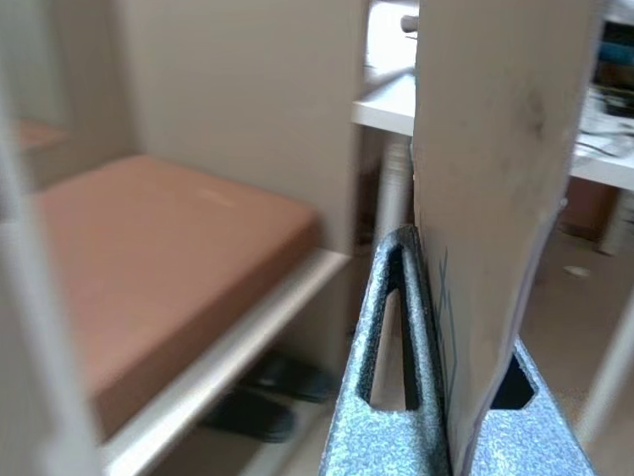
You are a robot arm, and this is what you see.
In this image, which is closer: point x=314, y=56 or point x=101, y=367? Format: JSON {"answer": "point x=101, y=367"}
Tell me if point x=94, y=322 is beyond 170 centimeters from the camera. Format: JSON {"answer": false}
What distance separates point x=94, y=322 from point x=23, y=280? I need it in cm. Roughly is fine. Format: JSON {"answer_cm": 42}
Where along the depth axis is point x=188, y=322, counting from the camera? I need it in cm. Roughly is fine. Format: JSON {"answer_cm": 75}
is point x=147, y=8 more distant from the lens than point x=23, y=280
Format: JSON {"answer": true}
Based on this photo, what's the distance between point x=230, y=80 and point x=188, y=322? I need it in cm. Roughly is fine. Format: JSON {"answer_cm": 47}
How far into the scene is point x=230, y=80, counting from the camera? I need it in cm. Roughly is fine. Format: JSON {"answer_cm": 101}
